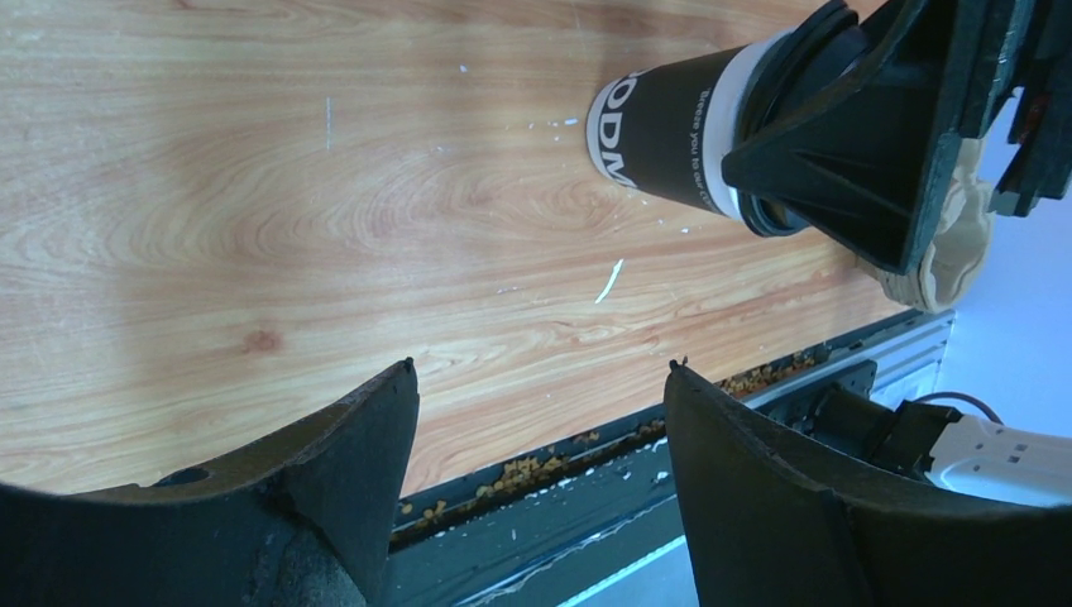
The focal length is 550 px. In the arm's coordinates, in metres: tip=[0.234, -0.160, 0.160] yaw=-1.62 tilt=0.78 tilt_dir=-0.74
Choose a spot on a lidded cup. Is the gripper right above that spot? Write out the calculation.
Lidded cup: at (670, 141)
Going straight down, the gripper lands at: (375, 260)
Gap right in the picture ≈ 0.115 m
Gap up in the picture ≈ 0.059 m
Picture right, in the arm's axes = (cos(yaw), sin(yaw)) = (cos(-1.62), sin(-1.62)) = (-0.049, -0.999)
Picture up, in the arm's axes = (-sin(yaw), cos(yaw)) = (0.999, -0.049)
Move = gap right * picture right + gap up * picture up = 0.115 * (-0.049, -0.999) + 0.059 * (0.999, -0.049) = (0.053, -0.118) m
Target = tip + move = (0.234, -0.160) + (0.053, -0.118) = (0.287, -0.278) m
Distance to move = sqrt(0.053^2 + (-0.118)^2) = 0.129 m
Lined up (within 0.02 m)? 0.129 >= 0.02, so no
